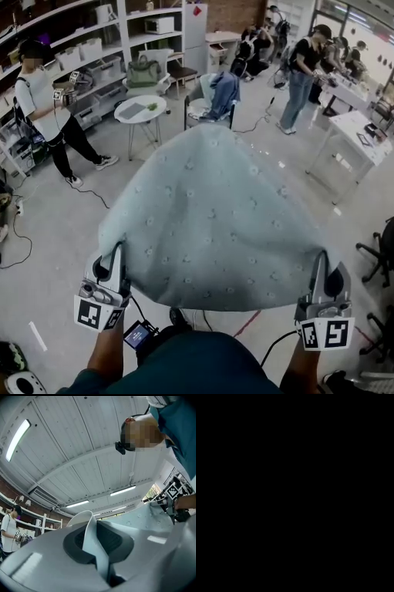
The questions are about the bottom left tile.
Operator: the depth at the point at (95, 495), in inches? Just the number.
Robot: 114
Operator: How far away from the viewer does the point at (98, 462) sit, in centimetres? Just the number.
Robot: 156
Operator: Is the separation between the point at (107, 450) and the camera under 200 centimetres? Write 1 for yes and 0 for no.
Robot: 1
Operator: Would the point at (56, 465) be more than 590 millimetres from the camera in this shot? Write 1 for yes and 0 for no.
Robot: 1
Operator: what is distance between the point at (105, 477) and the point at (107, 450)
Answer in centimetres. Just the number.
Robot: 106
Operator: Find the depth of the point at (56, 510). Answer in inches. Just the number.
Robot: 115
